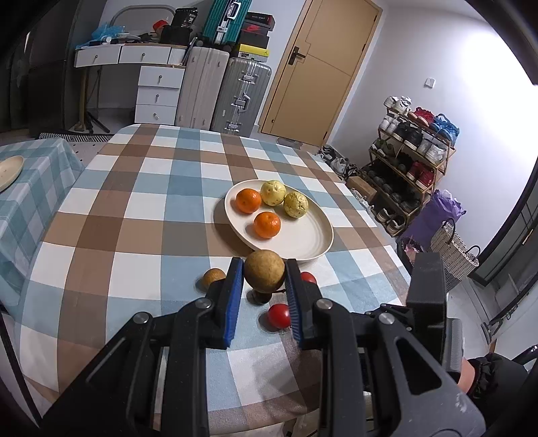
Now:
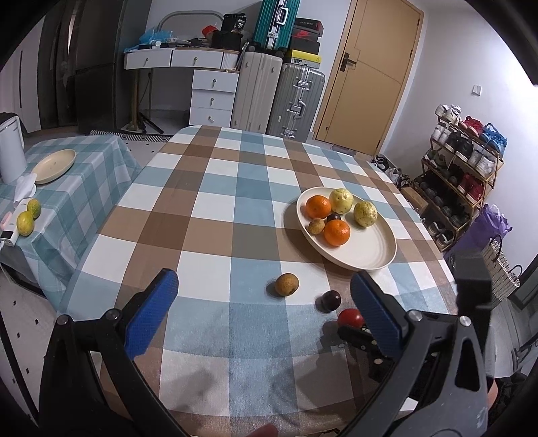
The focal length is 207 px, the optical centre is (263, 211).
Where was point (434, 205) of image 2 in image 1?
[383, 193]
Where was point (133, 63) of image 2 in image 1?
[83, 60]
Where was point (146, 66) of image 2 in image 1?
[95, 63]
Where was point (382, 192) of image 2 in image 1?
[321, 181]
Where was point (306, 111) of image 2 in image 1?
[250, 105]
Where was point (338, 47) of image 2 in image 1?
[288, 42]
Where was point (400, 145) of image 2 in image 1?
[348, 136]
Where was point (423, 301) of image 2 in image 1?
[368, 288]
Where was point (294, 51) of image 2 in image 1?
[242, 45]
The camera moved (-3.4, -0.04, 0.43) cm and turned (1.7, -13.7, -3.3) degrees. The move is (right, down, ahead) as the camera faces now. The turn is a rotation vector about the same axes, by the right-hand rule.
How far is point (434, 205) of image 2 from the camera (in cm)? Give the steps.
Same point in image 1: (383, 193)
Lens distortion: too large to triangulate
Depth by eye: about 124.3 cm
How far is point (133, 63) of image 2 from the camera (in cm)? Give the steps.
Same point in image 1: (83, 60)
Lens distortion: too large to triangulate
Depth by eye: about 106.7 cm
